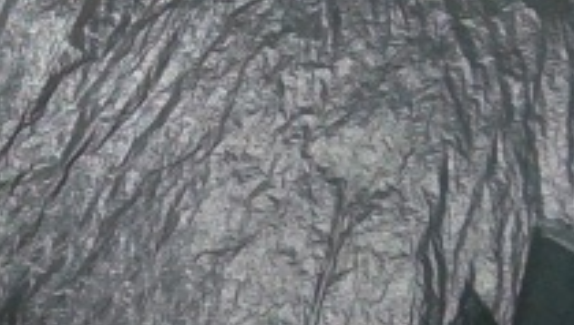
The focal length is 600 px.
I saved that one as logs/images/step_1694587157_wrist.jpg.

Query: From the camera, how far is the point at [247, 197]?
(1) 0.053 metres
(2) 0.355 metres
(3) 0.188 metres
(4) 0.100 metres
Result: 4
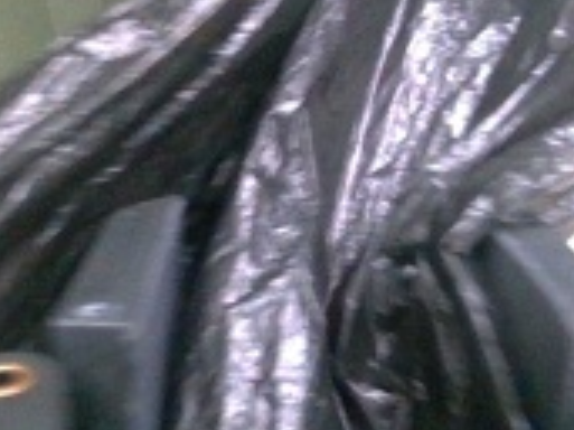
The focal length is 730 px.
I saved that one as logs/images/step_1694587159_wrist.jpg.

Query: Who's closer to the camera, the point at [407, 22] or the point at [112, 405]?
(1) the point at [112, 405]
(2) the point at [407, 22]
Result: 1
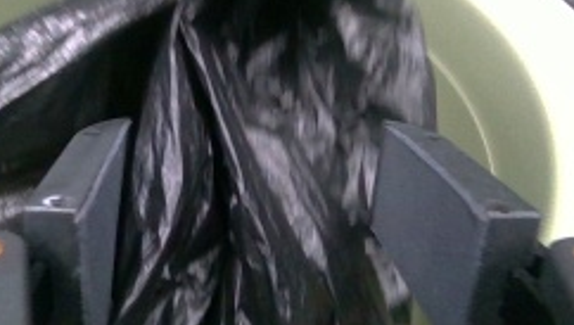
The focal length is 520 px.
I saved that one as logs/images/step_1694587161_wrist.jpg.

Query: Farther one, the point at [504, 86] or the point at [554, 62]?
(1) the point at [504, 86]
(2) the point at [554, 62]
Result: 2
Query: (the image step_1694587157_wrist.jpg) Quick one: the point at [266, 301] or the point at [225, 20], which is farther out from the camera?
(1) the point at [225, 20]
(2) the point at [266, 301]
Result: 1
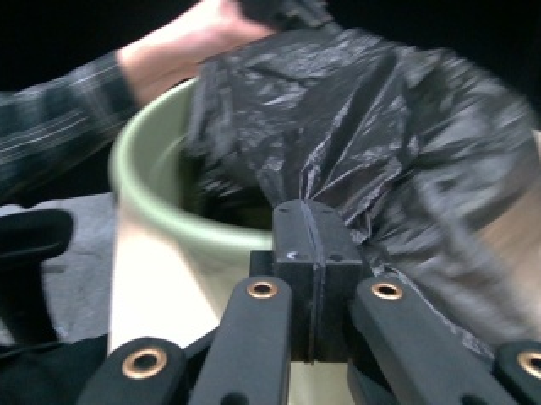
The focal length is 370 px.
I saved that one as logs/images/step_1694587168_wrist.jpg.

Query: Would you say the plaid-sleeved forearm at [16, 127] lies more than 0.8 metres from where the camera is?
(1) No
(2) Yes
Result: 1
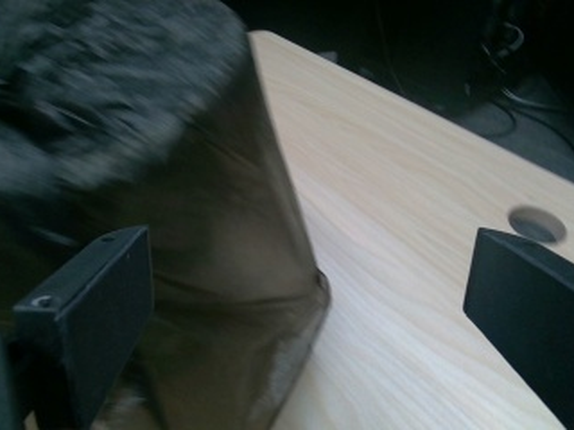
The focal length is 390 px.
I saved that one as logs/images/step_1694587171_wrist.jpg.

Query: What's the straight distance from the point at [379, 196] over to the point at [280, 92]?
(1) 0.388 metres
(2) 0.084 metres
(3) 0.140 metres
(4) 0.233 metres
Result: 4
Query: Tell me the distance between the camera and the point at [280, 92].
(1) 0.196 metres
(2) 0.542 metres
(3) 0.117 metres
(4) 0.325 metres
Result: 2
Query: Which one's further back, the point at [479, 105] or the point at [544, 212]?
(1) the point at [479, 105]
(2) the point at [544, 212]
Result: 1
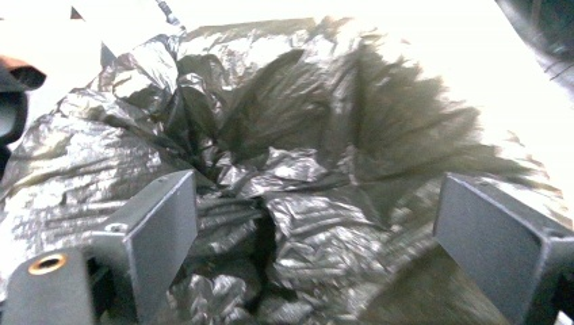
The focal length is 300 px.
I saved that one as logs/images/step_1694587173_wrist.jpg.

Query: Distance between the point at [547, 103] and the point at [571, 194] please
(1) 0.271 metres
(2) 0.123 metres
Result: 2
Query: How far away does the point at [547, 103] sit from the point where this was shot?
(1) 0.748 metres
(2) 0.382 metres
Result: 2
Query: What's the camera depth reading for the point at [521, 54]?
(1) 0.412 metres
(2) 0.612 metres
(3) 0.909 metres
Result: 1
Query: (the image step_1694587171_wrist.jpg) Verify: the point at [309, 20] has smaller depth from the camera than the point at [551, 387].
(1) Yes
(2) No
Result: 2
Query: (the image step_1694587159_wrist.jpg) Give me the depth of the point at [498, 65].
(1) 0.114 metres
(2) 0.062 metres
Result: 1
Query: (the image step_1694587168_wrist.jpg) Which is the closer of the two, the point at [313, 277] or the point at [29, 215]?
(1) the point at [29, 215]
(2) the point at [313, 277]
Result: 2
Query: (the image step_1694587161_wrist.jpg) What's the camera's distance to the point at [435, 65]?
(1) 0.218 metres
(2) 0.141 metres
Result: 1
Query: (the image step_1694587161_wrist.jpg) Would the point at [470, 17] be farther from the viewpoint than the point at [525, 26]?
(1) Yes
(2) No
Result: 2
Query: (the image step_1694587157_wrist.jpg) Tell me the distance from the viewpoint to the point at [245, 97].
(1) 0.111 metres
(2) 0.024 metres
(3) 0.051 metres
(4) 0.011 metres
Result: 1
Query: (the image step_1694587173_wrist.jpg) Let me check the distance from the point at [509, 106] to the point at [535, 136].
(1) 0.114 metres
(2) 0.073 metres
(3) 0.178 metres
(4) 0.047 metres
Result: 4
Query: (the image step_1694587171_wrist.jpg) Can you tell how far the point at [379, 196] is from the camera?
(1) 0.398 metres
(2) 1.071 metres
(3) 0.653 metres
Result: 1
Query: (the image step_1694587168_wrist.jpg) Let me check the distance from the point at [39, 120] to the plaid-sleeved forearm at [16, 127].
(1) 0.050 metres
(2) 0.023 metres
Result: 2
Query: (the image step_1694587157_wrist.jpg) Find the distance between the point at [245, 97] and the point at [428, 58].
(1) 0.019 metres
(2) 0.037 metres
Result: 2
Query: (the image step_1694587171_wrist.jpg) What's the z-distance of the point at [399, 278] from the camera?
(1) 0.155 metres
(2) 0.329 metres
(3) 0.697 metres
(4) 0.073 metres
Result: 2
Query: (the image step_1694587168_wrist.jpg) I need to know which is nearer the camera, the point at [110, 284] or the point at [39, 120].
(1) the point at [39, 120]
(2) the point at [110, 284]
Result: 1
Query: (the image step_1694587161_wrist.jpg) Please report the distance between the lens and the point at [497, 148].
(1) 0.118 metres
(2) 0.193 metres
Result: 2
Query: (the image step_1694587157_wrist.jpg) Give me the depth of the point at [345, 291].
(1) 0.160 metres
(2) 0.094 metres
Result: 2
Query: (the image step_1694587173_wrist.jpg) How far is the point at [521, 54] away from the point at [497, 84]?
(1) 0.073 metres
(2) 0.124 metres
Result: 1
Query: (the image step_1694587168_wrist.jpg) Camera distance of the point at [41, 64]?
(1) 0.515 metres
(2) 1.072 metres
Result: 2
